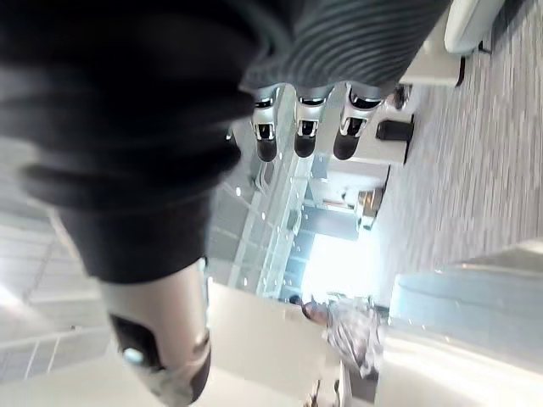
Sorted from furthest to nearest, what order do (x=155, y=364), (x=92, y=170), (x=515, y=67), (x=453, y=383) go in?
(x=515, y=67) > (x=453, y=383) > (x=155, y=364) > (x=92, y=170)

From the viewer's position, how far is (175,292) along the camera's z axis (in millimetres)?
68

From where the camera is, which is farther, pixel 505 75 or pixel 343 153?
pixel 505 75

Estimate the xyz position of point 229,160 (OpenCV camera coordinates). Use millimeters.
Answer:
(-8, -12, 61)

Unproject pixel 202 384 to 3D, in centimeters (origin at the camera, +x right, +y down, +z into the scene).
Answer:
(-2.1, 5.7, 8.6)

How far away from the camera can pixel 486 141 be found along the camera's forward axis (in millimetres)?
1117

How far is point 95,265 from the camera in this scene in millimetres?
63

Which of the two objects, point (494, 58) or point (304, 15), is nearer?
point (304, 15)

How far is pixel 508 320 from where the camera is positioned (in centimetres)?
18.5

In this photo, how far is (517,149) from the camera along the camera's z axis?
0.939 m

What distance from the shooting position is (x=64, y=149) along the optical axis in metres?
0.048

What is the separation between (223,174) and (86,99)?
0.093ft

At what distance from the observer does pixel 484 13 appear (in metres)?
1.097

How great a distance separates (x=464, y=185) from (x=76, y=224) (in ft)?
5.132

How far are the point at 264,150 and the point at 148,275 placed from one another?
0.141m

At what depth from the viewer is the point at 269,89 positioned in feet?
0.367

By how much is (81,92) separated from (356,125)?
5.69 inches

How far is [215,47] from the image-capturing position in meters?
0.048

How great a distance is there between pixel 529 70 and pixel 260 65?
53.17 inches

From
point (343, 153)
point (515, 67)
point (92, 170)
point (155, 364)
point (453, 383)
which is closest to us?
point (92, 170)

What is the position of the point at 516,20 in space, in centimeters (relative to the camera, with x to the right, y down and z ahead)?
(98.3, -75.0, 96.6)

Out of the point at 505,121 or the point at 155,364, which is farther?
the point at 505,121

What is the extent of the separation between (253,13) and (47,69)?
0.037m
